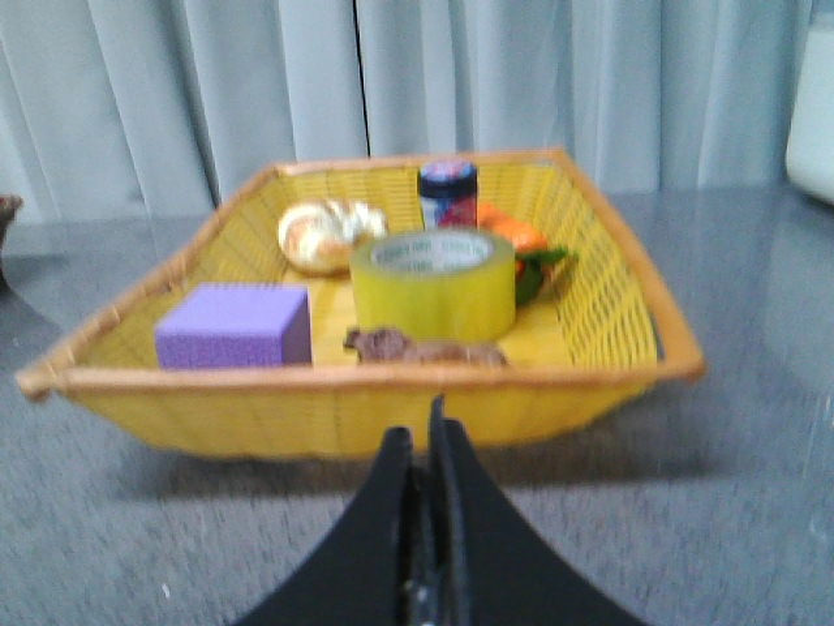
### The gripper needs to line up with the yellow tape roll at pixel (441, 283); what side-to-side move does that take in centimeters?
1.2 centimetres to the right

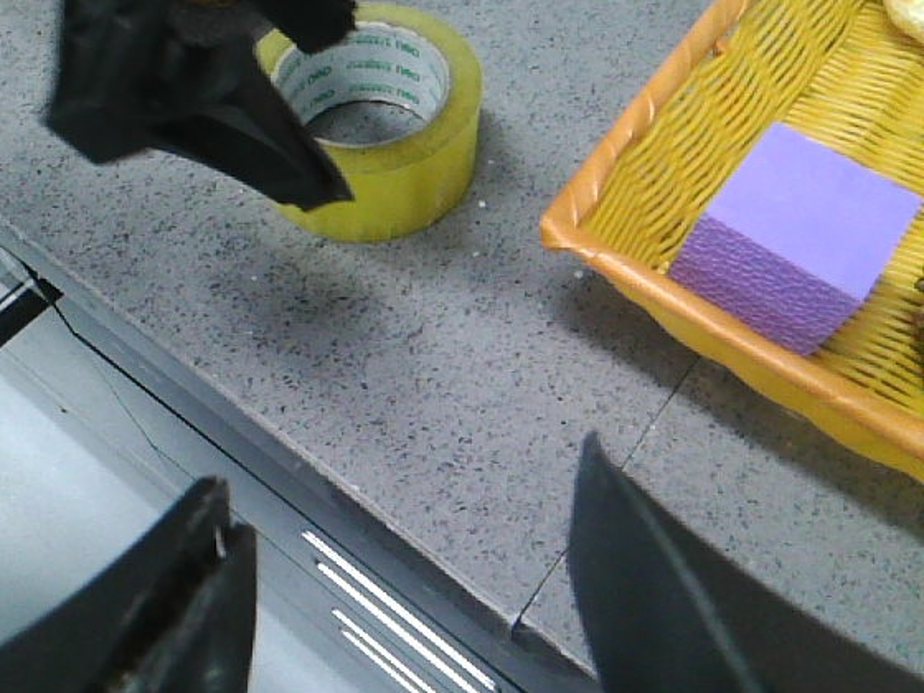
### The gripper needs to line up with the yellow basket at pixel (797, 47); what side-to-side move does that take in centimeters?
19.4 centimetres to the right

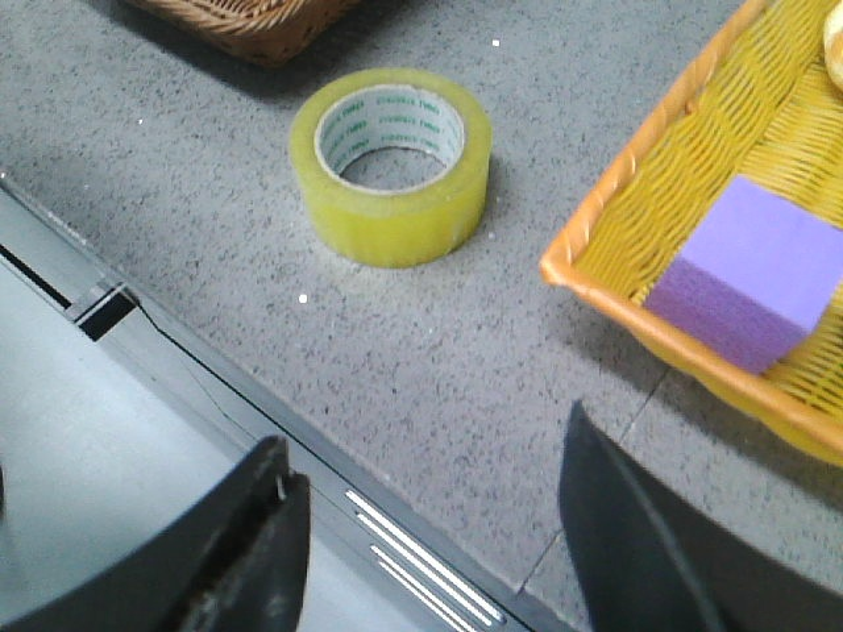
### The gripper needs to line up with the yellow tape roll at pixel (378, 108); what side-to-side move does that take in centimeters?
2.8 centimetres to the left

